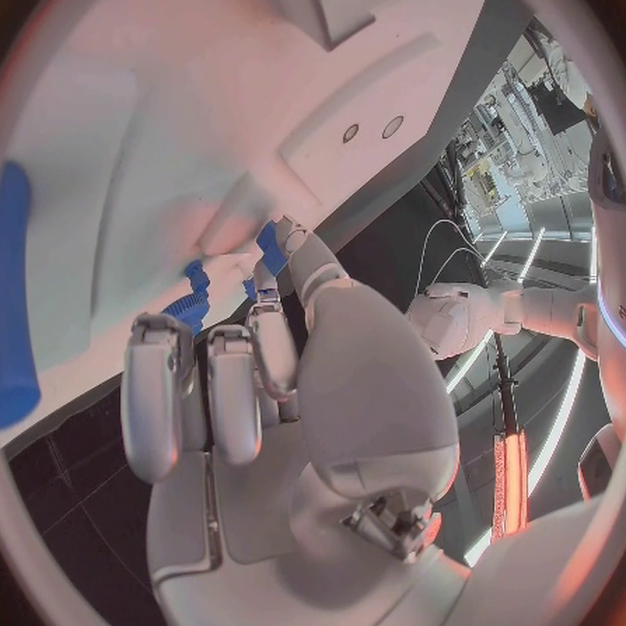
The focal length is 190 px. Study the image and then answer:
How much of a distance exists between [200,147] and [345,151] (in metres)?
0.099

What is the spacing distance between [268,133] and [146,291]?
4.24 inches

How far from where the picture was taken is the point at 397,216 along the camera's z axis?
668mm

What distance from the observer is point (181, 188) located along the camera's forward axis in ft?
0.208

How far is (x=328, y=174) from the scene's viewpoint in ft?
0.429

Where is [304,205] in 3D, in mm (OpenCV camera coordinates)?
(-7, -78, 160)

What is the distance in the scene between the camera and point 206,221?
95mm

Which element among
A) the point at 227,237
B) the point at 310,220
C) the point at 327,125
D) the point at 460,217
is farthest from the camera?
the point at 460,217

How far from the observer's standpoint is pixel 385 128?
0.366 ft

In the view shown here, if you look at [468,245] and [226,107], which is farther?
[468,245]

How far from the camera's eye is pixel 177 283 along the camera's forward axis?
11.9 centimetres

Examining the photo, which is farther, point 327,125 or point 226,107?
point 327,125

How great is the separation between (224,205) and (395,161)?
0.780 ft

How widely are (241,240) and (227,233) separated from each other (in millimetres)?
20

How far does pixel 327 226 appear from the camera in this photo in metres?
0.280

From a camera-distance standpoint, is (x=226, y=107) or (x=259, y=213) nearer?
(x=226, y=107)

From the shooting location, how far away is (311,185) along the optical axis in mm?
129

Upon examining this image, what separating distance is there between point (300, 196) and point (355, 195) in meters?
0.127

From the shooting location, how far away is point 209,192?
0.079 metres

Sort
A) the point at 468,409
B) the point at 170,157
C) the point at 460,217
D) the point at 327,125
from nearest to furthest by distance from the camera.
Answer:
the point at 170,157, the point at 327,125, the point at 460,217, the point at 468,409

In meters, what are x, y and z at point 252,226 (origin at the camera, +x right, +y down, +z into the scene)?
(-0.043, -0.049, 0.124)

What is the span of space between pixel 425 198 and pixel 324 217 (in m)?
0.627

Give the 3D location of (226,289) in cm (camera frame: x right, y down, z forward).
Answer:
(-10.3, -2.2, 20.9)
